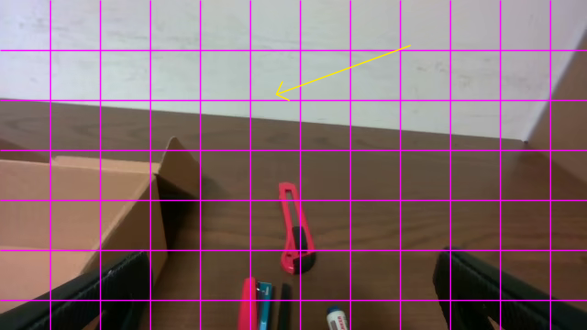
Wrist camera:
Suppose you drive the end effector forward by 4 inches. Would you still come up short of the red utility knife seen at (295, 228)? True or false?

true

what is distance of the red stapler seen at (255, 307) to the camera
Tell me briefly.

It's roughly 9.4 inches from the lens.

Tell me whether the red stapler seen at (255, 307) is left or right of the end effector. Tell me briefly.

Hmm, left.

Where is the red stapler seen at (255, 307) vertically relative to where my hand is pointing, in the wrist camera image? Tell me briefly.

Nudge it 5.2 inches down.

